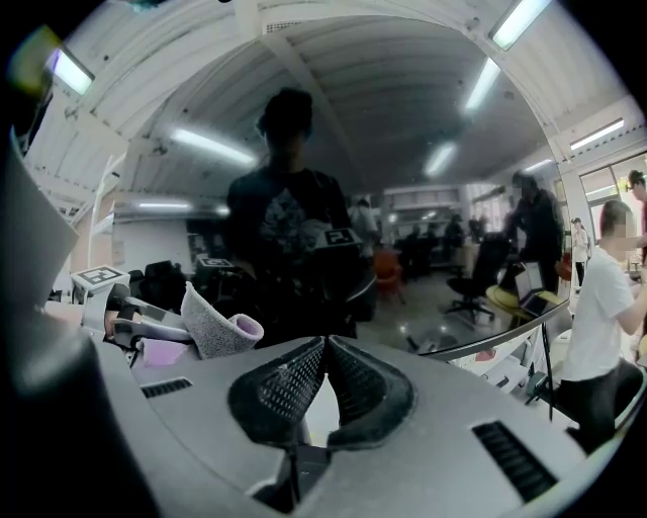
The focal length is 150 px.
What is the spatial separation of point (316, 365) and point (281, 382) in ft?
0.116

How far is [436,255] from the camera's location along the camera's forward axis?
3129 mm

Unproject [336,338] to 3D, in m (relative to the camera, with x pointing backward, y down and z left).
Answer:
(-0.100, 0.054, -0.006)

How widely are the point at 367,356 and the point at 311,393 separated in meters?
0.055

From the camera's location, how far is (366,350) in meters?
0.079

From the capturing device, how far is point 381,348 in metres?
0.081

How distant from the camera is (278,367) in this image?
0.063 meters

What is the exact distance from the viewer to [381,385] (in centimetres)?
5.5

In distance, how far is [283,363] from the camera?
6.6cm

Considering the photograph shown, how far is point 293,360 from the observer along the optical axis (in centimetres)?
7.2

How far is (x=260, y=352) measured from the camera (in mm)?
72

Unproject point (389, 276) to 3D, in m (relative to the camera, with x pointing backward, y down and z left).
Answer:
(-2.598, 0.278, -1.106)

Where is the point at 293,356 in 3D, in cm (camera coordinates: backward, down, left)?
(-7.3, 5.1, 1.8)

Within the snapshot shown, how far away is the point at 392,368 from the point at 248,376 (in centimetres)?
6.4

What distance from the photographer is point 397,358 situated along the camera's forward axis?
0.067 meters
